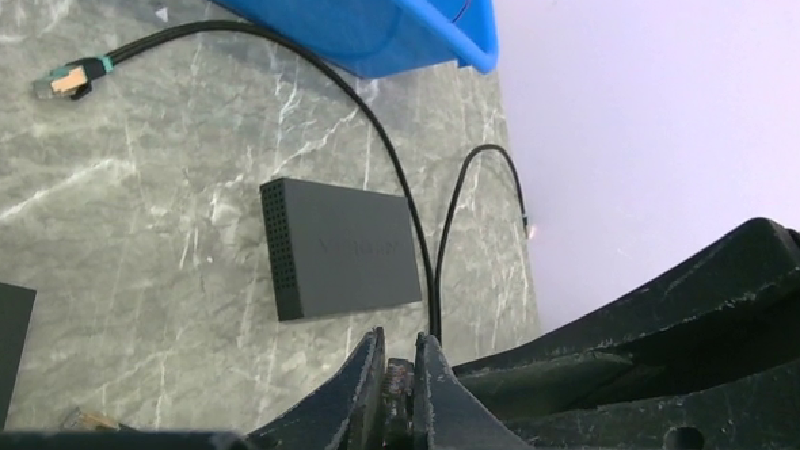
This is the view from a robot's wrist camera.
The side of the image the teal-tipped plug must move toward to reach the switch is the right.
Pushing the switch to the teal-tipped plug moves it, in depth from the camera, closer
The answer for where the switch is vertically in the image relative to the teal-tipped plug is down.
